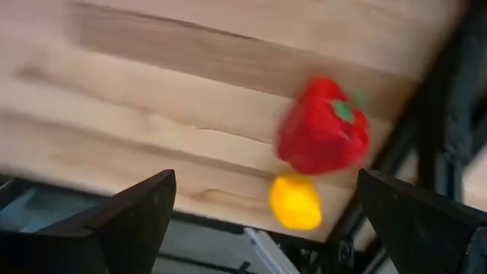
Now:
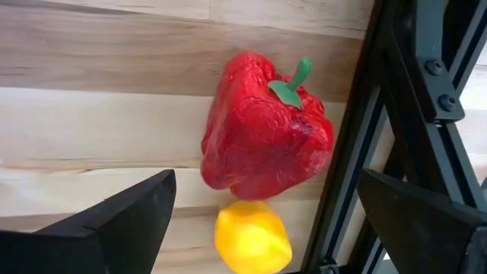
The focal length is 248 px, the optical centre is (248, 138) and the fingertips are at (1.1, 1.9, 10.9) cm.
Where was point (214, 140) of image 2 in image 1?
[289, 130]
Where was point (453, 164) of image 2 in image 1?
[449, 187]
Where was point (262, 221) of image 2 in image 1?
[305, 190]
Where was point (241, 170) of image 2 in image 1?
[300, 152]
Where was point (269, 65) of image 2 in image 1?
[337, 88]
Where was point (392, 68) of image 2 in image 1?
[429, 110]
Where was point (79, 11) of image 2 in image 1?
[227, 35]
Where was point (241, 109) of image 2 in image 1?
[310, 114]
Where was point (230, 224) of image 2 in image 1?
[283, 186]
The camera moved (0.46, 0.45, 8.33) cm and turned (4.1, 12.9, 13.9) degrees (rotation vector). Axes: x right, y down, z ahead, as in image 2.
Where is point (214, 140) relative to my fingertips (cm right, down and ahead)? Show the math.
Match in image 1: (289, 130)
Lens distortion: small
With the camera's turn undone = (289, 130) rotated by (-4.1, -12.9, -13.9) degrees = (232, 145)
Parallax in x = 232 - 214 = 18 px
Pixels from centre = 232 - 248 = -16 px
Depth = (focal length · move right - pixels from centre · move ahead) / parallax = (248 · 0.46 - (-16) · 8.33) / 18 = (114.08 - (-133.28)) / 18 = 247.36 / 18 = 13.7 cm
Right of the camera = (x - centre x) · depth / focal length = (214 - 248) · 13.7 / 248 = -1.9 cm
Down from the camera = (y - centre y) · depth / focal length = (140 - 138) · 13.7 / 248 = 0.1 cm
Offset = (right, down, depth) - fingertips = (-1.9, 0.1, 13.7) - (1.1, 1.9, 10.9) = (-3.0, -1.8, 2.8) cm
Would closing now pinch that exact spot? no
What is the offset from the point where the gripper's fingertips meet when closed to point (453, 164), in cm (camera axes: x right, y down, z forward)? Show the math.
Match in image 1: (449, 187)
Lens distortion: small
With the camera's turn undone = (449, 187) rotated by (-4.1, -12.9, -13.9) degrees = (378, 160)
Parallax in x = 378 - 453 = -75 px
Pixels from centre = 378 - 248 = 130 px
Depth = (focal length · move right - pixels from centre · move ahead) / parallax = (248 · 0.46 - 130 · 8.33) / (-75) = (114.08 - 1082.9) / (-75) = -968.82 / (-75) = 12.9 cm
Right of the camera = (x - centre x) · depth / focal length = (453 - 248) · 12.9 / 248 = 10.7 cm
Down from the camera = (y - centre y) · depth / focal length = (164 - 138) · 12.9 / 248 = 1.4 cm
Offset = (right, down, depth) - fingertips = (10.7, 1.4, 12.9) - (1.1, 1.9, 10.9) = (9.6, -0.5, 2.0) cm
Would closing now pinch that exact spot? no
